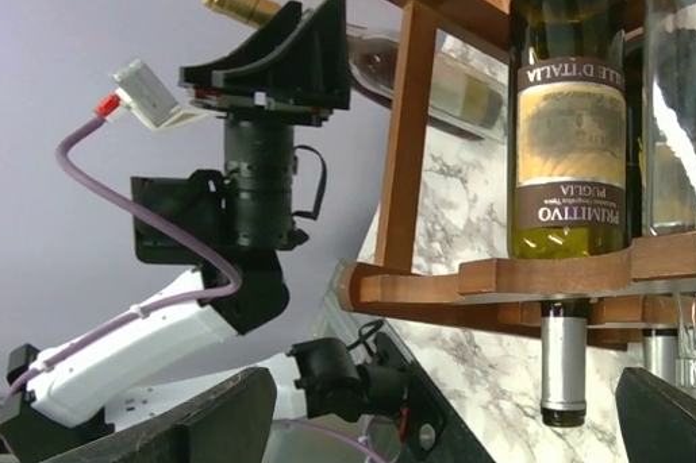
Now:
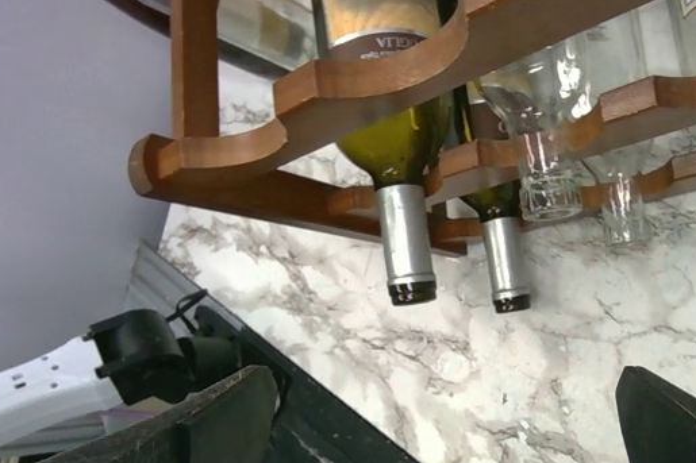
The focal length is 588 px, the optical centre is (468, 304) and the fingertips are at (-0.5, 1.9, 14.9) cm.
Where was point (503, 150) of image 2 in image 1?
[667, 307]
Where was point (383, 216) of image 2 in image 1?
[545, 341]
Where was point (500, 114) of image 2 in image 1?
[666, 291]
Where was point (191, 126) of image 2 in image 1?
[390, 253]
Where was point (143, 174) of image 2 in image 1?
[348, 297]
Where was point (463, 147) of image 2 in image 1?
[628, 298]
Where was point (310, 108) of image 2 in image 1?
[486, 293]
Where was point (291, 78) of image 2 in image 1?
[472, 268]
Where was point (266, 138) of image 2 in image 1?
[449, 287]
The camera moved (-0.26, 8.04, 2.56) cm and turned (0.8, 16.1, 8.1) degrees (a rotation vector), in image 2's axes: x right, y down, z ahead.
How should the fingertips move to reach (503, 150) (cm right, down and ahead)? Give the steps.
Match in image 1: (667, 307)
Lens distortion: small
Without the rotation = (667, 307) rotated by (-0.8, -16.1, -8.1) degrees = (494, 300)
Shift in y = 300 - 150 = 150 px
Pixels from centre = 300 - 304 = -4 px
Depth = (focal length · move down - pixels from centre · move ahead) / shift = (588 · 8.04 - (-4) · 2.56) / 150 = (4727.52 - (-10.24)) / 150 = 4737.76 / 150 = 31.6 cm
Right of the camera = (x - centre x) · depth / focal length = (503 - 468) · 31.6 / 588 = 1.9 cm
Down from the camera = (y - centre y) · depth / focal length = (150 - 304) · 31.6 / 588 = -8.3 cm
Offset = (right, down, depth) - fingertips = (1.9, -8.3, 31.6) - (-0.5, 1.9, 14.9) = (2.4, -10.2, 16.7) cm
Is that point where the fingertips would close? no
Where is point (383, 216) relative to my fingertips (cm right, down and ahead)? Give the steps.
Match in image 1: (545, 341)
Lens distortion: small
Without the rotation = (545, 341) rotated by (-0.8, -16.1, -8.1) degrees = (384, 350)
Shift in y = 350 - 216 = 134 px
Pixels from centre = 350 - 304 = 46 px
Depth = (focal length · move down - pixels from centre · move ahead) / shift = (588 · 8.04 - 46 · 2.56) / 134 = (4727.52 - 117.76) / 134 = 4609.76 / 134 = 34.4 cm
Right of the camera = (x - centre x) · depth / focal length = (383 - 468) · 34.4 / 588 = -5.0 cm
Down from the camera = (y - centre y) · depth / focal length = (216 - 304) · 34.4 / 588 = -5.1 cm
Offset = (right, down, depth) - fingertips = (-5.0, -5.1, 34.4) - (-0.5, 1.9, 14.9) = (-4.5, -7.0, 19.5) cm
Is that point where the fingertips would close? no
